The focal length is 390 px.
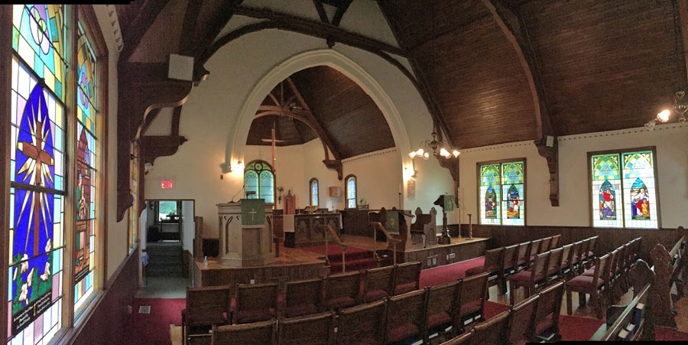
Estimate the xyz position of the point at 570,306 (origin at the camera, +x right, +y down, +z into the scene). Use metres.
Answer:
(2.72, 1.61, 4.67)

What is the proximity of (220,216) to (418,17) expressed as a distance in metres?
6.76

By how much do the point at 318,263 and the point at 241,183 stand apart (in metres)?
2.84

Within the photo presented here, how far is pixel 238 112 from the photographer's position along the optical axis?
27.6ft

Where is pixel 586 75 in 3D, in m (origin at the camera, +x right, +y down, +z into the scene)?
(5.29, -2.11, 8.46)

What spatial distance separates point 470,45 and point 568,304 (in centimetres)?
655

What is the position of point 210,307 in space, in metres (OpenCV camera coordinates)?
(-1.22, 1.23, 3.56)

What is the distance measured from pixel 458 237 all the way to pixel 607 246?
139 inches

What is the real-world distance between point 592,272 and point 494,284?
1.33m

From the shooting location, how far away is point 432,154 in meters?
11.4

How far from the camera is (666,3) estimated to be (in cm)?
685

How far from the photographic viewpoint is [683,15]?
562 cm

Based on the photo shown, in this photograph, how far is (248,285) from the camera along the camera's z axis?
11.7 feet

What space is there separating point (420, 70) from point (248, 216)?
6876 mm

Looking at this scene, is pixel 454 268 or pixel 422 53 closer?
pixel 454 268

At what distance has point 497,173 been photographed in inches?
433

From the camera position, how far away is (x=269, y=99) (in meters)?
13.6

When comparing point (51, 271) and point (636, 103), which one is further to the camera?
point (636, 103)

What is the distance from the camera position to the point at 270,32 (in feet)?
28.3

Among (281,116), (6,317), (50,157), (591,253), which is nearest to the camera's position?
(6,317)

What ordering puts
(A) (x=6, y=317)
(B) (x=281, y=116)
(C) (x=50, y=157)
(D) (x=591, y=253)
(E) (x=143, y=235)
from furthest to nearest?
(B) (x=281, y=116) > (E) (x=143, y=235) > (D) (x=591, y=253) > (C) (x=50, y=157) > (A) (x=6, y=317)

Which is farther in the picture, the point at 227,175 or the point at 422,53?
the point at 422,53

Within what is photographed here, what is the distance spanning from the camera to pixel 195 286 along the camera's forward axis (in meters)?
6.79
